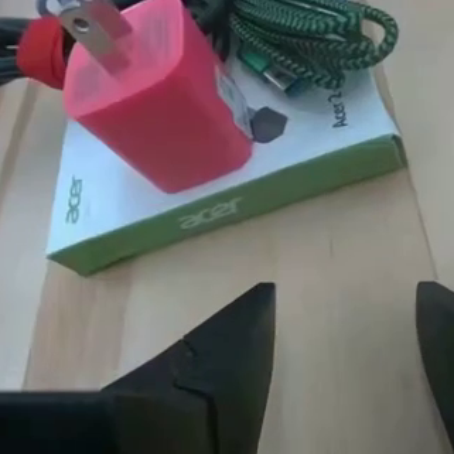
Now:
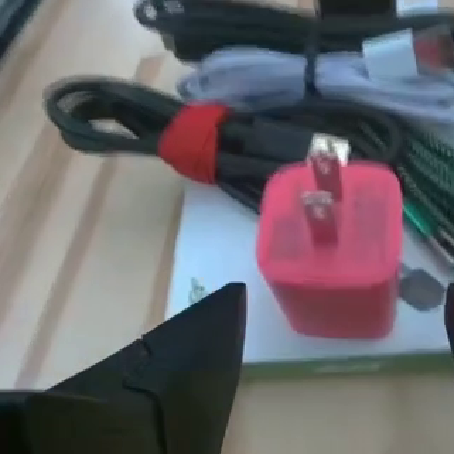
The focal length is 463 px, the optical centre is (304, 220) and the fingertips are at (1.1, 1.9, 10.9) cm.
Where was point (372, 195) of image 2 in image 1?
[154, 18]
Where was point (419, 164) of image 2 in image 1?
[244, 7]
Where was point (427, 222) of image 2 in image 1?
[266, 62]
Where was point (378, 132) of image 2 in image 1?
out of view
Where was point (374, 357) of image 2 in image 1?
[226, 192]
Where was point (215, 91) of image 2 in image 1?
[67, 1]
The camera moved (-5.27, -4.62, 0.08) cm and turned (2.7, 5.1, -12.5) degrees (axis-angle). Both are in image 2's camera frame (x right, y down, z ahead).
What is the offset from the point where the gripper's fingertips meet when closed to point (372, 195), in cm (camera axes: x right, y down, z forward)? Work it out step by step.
In image 1: (154, 18)
Lens distortion: small
With the camera's turn undone = (154, 18) rotated by (-2.7, -5.1, 12.5) degrees = (157, 6)
Disparity in x = 157 - 372 = -215 px
Pixels from centre = 157 - 304 = -147 px
Depth = (focal length * move right - pixels from centre * move ahead) / disparity = (463 * (-5.27) - (-147) * 0.08) / (-215) = (-2440.01 - (-11.76)) / (-215) = -2428.25 / (-215) = 11.3 cm
Right of the camera = (x - centre x) * depth / focal length = (372 - 304) * 11.3 / 463 = 1.7 cm
Down from the camera = (y - centre y) * depth / focal length = (195 - 220) * 11.3 / 463 = -0.6 cm
Offset = (right, down, depth) - fingertips = (1.7, -0.6, 11.3) - (1.1, 1.9, 10.9) = (0.6, -2.5, 0.4) cm
Between the fingers? no
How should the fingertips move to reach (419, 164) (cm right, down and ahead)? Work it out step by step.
In image 1: (244, 7)
Lens distortion: small
With the camera's turn undone = (244, 7) rotated by (-2.7, -5.1, 12.5) degrees = (249, 18)
Disparity in x = 249 - 419 = -170 px
Pixels from centre = 249 - 304 = -55 px
Depth = (focal length * move right - pixels from centre * move ahead) / disparity = (463 * (-5.27) - (-55) * 0.08) / (-170) = (-2440.01 - (-4.4)) / (-170) = -2435.61 / (-170) = 14.3 cm
Right of the camera = (x - centre x) * depth / focal length = (419 - 304) * 14.3 / 463 = 3.6 cm
Down from the camera = (y - centre y) * depth / focal length = (164 - 220) * 14.3 / 463 = -1.7 cm
Offset = (right, down, depth) - fingertips = (3.6, -1.7, 14.3) - (1.1, 1.9, 10.9) = (2.5, -3.6, 3.4) cm
Between the fingers? no
